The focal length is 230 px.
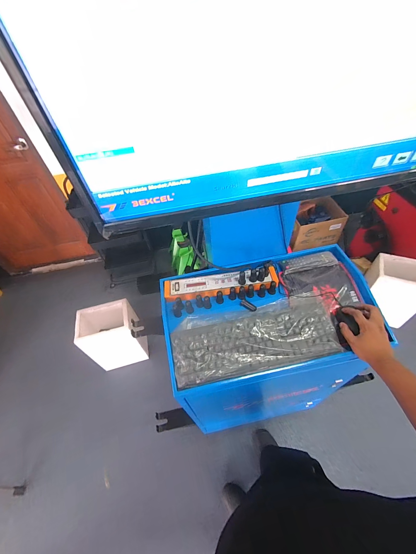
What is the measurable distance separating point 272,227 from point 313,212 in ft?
5.557

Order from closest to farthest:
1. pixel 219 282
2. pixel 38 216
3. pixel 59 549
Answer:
pixel 219 282 < pixel 59 549 < pixel 38 216

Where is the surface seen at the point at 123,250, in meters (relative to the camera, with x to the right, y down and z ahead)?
(-0.705, -0.224, 1.952)

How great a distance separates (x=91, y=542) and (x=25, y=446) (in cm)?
62.3

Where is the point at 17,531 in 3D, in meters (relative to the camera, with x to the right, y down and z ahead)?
(-0.934, 1.246, 1.142)

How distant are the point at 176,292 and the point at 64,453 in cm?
139.0

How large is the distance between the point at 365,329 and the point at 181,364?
1.554 feet

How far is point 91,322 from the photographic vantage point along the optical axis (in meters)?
1.422

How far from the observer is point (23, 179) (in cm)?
178.6

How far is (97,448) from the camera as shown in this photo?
1.409 meters

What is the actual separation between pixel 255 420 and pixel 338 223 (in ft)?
5.298

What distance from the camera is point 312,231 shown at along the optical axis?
1.954 meters

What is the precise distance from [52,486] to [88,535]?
1.008ft

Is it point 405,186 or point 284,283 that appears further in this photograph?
point 405,186

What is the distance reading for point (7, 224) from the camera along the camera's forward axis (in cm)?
196.0

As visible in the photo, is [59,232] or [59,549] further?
[59,232]

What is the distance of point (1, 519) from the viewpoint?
1173 mm

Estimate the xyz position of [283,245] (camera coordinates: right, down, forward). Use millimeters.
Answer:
(234, -97, 725)

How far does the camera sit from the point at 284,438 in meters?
1.285

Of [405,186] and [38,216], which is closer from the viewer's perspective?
[405,186]

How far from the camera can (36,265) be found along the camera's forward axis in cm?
219.2

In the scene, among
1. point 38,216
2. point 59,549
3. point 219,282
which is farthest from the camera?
point 38,216

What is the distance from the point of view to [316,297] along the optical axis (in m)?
0.685
